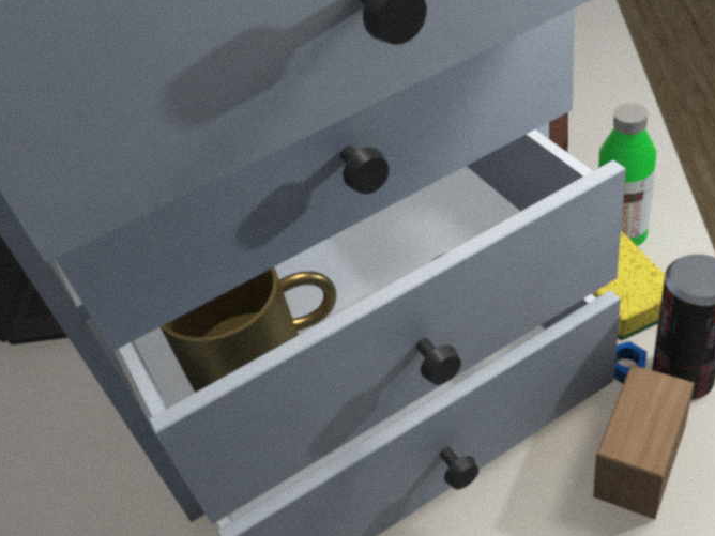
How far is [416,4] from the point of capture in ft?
1.133

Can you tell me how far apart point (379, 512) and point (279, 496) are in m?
0.101

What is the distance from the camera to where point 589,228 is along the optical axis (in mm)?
575

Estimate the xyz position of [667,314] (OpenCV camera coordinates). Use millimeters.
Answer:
(244, 36, 653)

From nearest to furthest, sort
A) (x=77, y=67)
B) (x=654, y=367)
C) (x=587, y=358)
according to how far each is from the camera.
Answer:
(x=77, y=67), (x=587, y=358), (x=654, y=367)

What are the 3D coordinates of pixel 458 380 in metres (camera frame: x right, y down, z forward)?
(0.091, 0.101, 0.748)

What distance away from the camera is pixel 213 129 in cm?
36.4

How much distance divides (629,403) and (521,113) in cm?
24.9

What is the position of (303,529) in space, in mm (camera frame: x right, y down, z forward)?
(-38, 186, 599)

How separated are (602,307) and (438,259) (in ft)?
0.595

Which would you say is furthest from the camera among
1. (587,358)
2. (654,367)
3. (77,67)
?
(654,367)

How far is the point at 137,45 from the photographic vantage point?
32.5 centimetres

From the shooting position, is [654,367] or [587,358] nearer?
[587,358]

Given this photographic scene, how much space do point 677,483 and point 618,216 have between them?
234mm

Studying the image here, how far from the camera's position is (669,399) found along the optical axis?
0.640m

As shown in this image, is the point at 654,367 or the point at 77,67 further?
the point at 654,367

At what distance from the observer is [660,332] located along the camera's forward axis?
676 mm

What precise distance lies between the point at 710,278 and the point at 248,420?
14.40 inches

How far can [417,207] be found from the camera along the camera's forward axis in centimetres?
72.5

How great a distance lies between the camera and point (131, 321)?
0.488m

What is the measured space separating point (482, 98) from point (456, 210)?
195 millimetres

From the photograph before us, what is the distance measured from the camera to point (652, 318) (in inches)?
30.00
